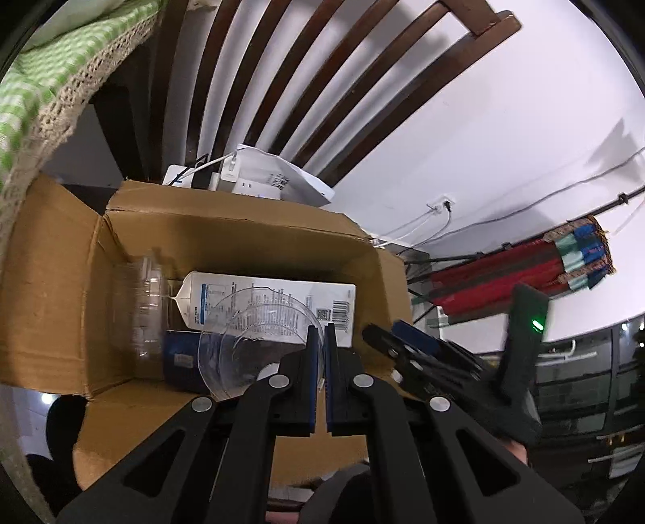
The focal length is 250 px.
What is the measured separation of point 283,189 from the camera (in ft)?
1.518

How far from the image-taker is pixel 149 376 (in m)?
0.192

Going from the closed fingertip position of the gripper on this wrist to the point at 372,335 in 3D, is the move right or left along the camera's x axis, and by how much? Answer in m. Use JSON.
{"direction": "right", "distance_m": 0.046}

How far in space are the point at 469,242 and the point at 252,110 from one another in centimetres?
104.0

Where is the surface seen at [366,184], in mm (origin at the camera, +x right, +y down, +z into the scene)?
(147, -263, 724)

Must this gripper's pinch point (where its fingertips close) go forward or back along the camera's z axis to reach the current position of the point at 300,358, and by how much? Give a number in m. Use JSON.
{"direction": "back", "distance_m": 0.035}

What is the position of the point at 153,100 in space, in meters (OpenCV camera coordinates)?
(-0.225, -0.232, 0.222)

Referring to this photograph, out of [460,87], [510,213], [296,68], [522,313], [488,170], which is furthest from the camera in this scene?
[510,213]

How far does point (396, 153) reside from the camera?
0.585 metres

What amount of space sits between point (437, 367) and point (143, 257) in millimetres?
277

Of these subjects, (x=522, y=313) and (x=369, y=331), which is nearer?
(x=522, y=313)

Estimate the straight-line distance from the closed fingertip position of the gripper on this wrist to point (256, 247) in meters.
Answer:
0.155

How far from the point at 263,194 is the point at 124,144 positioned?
1.022 feet

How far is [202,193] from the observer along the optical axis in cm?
22.7

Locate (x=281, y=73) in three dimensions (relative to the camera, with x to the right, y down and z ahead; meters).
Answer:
(-0.048, -0.254, 0.244)

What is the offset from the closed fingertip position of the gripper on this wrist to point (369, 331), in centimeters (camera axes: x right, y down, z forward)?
(4.3, 1.8, 7.4)

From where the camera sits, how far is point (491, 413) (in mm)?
106

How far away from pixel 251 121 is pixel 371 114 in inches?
7.28

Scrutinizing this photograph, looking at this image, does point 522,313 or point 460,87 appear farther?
point 460,87

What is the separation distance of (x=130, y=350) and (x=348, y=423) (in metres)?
0.223

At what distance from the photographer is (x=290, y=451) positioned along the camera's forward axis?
0.426 ft

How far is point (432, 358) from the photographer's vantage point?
164 mm

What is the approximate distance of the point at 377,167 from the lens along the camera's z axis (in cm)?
64.5

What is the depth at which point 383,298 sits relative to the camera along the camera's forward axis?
0.283 m

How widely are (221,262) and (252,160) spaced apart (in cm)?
21.2

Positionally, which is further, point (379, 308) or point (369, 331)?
point (379, 308)

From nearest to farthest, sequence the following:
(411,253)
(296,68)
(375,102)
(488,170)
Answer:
(296,68)
(375,102)
(488,170)
(411,253)
